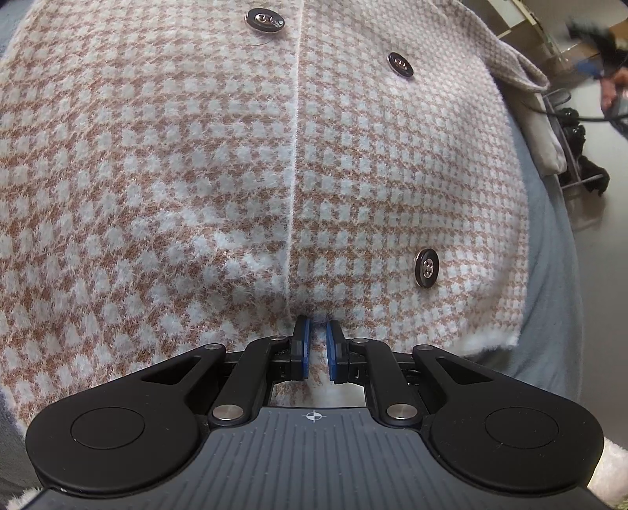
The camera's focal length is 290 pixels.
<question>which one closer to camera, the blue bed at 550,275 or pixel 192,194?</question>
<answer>pixel 192,194</answer>
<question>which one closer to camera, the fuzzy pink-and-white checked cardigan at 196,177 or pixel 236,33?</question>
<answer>fuzzy pink-and-white checked cardigan at 196,177</answer>
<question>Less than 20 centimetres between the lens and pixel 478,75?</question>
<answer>no</answer>
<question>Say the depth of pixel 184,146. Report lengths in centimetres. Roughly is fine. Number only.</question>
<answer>12</answer>
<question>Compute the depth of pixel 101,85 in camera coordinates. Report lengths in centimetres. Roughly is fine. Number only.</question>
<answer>10</answer>
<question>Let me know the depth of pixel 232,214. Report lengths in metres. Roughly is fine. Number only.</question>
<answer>0.13</answer>
